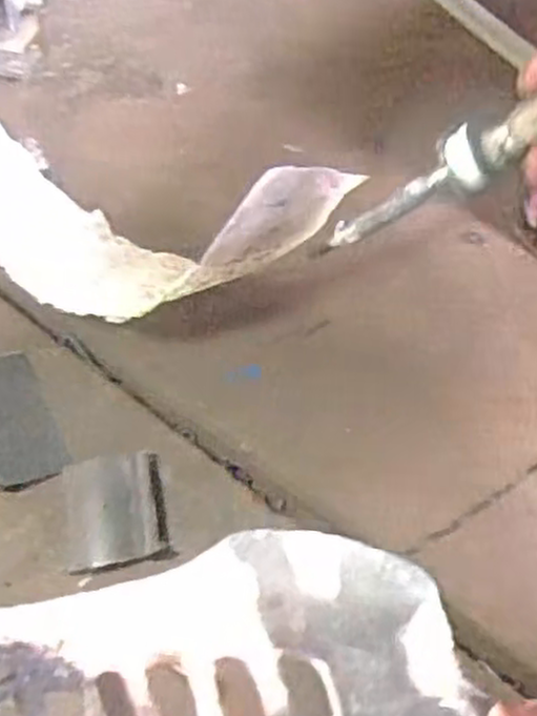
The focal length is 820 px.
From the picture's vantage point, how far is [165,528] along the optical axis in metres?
0.545

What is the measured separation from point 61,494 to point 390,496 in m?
0.229

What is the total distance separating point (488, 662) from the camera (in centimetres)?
52.1

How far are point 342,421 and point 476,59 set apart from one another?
452mm

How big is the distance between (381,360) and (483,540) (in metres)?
0.162

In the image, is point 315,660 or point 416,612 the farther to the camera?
point 315,660

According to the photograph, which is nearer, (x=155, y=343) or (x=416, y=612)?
(x=416, y=612)

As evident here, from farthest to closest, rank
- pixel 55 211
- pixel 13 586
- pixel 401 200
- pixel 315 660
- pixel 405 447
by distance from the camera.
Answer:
pixel 55 211
pixel 405 447
pixel 13 586
pixel 401 200
pixel 315 660

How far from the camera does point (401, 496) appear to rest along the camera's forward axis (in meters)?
0.580

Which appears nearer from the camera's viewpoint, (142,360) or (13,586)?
(13,586)

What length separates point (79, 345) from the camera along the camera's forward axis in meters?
0.649

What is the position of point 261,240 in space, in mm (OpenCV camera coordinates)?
(-5, -81, 561)

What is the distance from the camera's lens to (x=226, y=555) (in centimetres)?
30.0

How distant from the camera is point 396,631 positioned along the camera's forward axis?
0.250 metres

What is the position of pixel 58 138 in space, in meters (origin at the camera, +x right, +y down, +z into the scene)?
(-0.200, -0.209, 0.770)

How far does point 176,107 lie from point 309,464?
1.338ft

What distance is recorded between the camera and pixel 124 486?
562 millimetres

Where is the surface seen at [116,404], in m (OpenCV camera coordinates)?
(-0.115, 0.035, 0.615)

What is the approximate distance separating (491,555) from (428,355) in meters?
0.165

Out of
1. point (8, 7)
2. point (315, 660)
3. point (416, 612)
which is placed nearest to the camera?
point (416, 612)

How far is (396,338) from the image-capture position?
0.656 metres

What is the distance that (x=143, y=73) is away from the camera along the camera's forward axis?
0.831 m

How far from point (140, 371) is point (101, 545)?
0.147 metres
